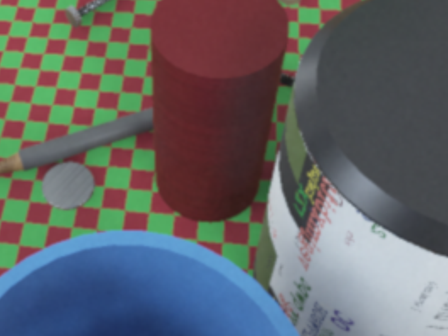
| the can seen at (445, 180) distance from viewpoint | 14.9 centimetres |
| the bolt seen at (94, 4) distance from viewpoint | 31.0 centimetres |
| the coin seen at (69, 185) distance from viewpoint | 26.6 centimetres |
